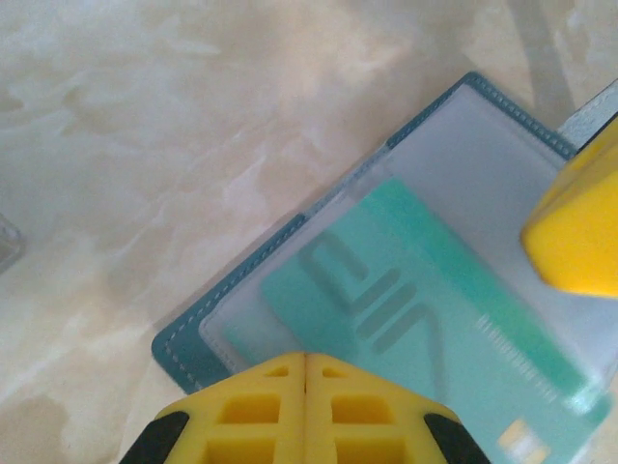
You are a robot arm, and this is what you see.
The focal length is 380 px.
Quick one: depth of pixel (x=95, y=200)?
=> about 0.115 m
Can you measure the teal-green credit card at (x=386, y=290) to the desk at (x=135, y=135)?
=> about 0.095 m
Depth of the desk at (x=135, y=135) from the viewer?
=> about 0.125 m
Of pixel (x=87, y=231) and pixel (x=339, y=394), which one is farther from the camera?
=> pixel (x=87, y=231)
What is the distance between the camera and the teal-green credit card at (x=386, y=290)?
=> about 0.111 m
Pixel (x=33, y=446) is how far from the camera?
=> about 0.090 m
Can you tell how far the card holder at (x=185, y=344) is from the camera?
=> about 0.103 m
